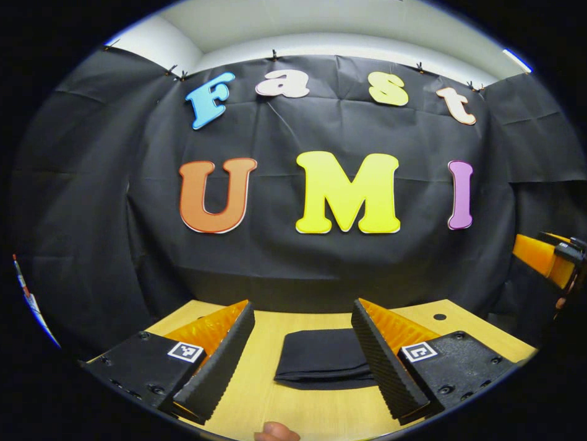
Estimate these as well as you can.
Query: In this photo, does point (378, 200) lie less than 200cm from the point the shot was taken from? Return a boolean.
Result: True
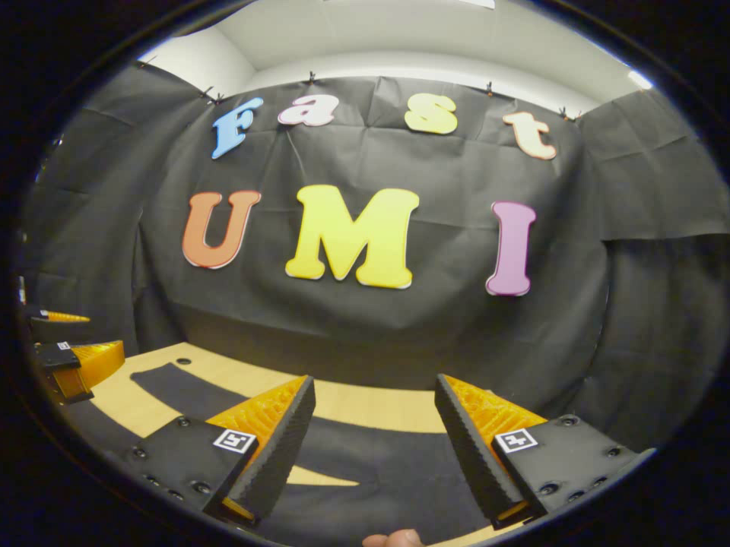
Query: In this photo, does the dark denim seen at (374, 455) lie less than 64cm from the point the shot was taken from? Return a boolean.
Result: True
